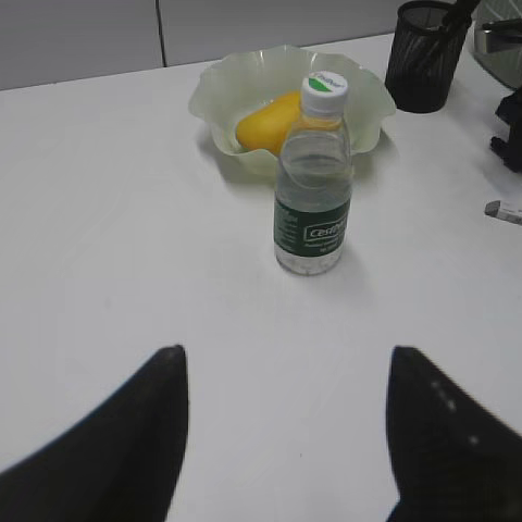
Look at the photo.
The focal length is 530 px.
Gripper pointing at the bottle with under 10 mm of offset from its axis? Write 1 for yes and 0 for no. 0
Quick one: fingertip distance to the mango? The fingertips are 439 mm from the mango.
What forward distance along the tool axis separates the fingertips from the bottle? Close to 275 mm.
